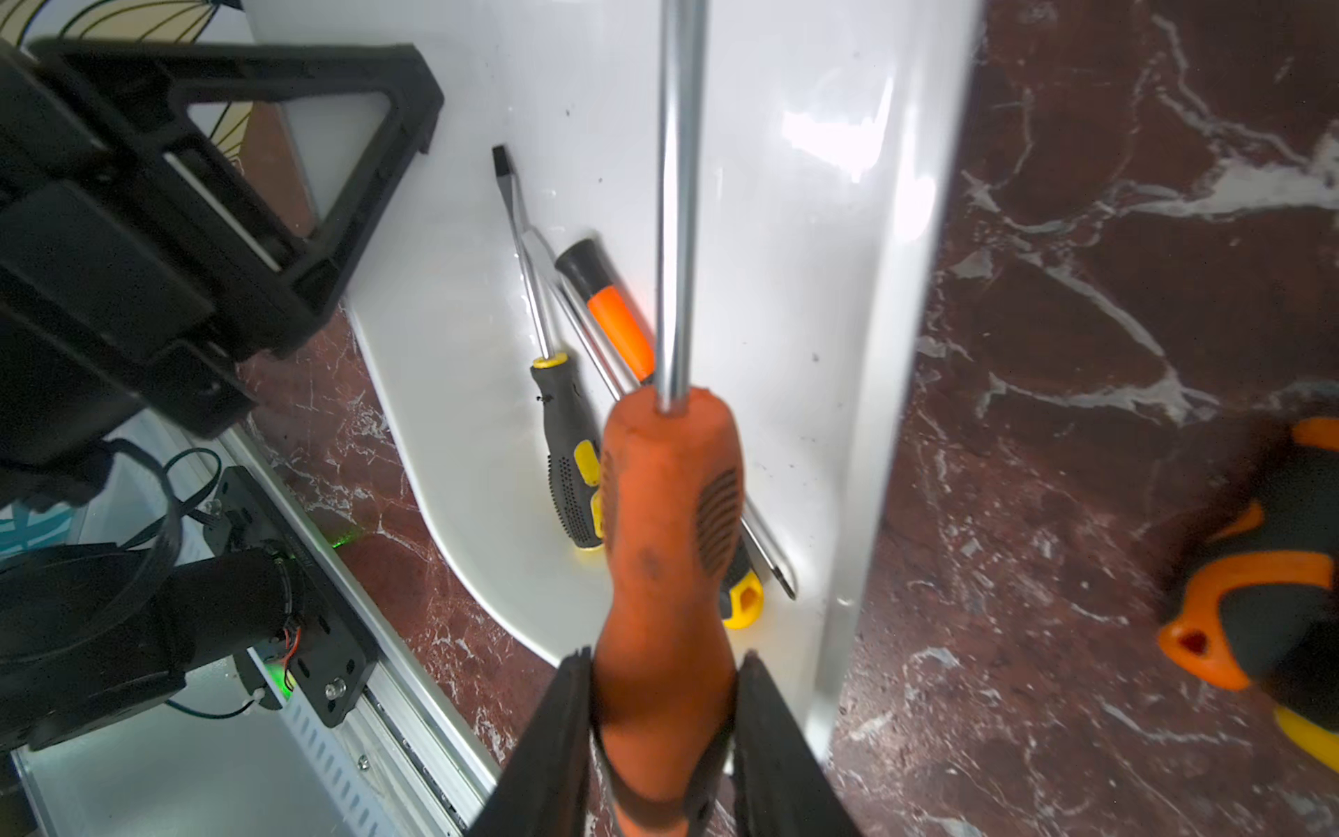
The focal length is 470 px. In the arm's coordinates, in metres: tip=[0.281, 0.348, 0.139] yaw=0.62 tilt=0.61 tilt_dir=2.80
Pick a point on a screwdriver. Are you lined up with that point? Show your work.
Screwdriver: at (569, 423)
Going straight down, the gripper lands at: (661, 681)
Gap right in the image ≈ -0.075 m
Gap up in the image ≈ 0.050 m
Image right, in the arm's axes = (cos(yaw), sin(yaw)) = (cos(0.62), sin(0.62)) = (0.814, 0.581)
Image up, in the arm's axes = (-sin(yaw), cos(yaw)) = (-0.581, 0.814)
Move = gap right × image right + gap up × image up = -0.075 × (0.814, 0.581) + 0.050 × (-0.581, 0.814) = (-0.090, -0.003) m
Target = tip + move = (0.281, 0.348) + (-0.090, -0.003) = (0.191, 0.345) m
Distance to move = √((-0.090)² + (-0.003)²) = 0.090 m
Lined up (within 0.02 m)? 0.090 ≥ 0.02, so no
